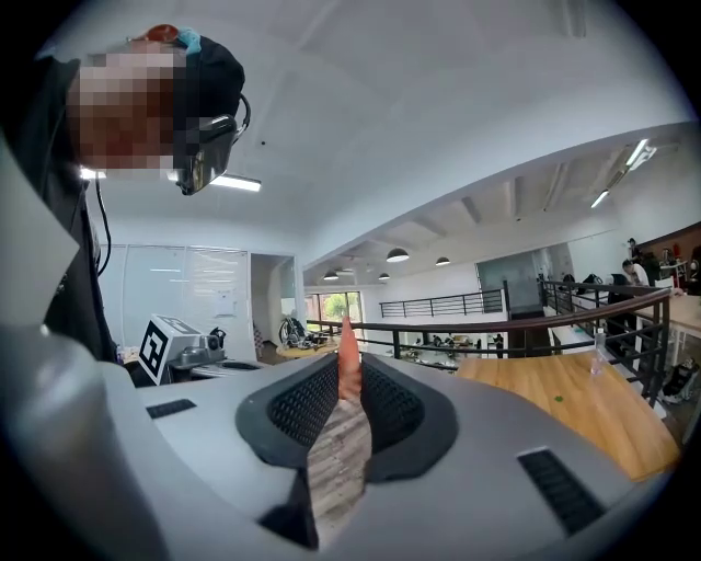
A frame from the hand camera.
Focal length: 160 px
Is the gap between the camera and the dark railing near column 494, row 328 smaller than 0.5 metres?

No

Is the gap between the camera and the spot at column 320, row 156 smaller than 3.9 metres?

Yes

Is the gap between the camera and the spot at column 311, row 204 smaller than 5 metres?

Yes

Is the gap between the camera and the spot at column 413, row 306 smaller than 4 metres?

No

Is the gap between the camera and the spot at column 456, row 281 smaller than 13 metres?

Yes

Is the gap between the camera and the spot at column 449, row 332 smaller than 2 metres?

Yes

